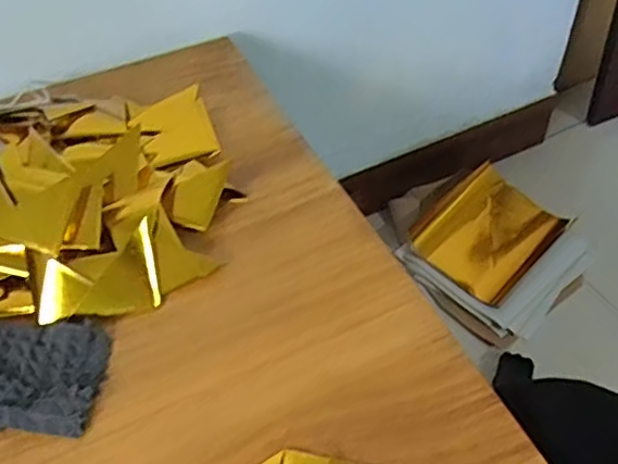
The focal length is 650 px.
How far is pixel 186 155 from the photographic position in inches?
25.08

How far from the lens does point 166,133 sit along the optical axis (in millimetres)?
642

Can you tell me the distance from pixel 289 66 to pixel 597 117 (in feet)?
2.315

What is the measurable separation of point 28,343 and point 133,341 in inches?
3.00

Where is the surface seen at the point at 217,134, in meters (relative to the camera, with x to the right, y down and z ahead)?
(-0.092, -0.098, 0.650)

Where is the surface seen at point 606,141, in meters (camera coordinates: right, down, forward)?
(0.633, -0.192, 1.373)

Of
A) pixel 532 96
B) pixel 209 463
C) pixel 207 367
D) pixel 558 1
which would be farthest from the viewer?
pixel 532 96

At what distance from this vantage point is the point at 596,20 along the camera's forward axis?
1.165 metres

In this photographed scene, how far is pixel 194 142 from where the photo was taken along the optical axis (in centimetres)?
64.1

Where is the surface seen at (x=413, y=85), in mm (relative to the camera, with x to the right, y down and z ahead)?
(183, -258, 1135)

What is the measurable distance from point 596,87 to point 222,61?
2.873ft

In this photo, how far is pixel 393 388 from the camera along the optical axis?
0.464 meters

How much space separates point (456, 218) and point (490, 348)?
266mm

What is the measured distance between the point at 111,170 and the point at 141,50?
75.6 centimetres

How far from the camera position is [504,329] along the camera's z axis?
100.8cm

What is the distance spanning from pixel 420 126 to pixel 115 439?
84.5 cm

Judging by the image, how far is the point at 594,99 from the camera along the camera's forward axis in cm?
130.9

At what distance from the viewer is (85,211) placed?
0.532 metres

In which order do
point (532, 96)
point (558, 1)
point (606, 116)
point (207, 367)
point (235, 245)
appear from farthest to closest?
point (606, 116) > point (532, 96) > point (558, 1) > point (235, 245) > point (207, 367)

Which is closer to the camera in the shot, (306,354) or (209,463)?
(209,463)

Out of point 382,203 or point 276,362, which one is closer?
point 276,362

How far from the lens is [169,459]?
437mm

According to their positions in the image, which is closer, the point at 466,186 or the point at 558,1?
the point at 558,1
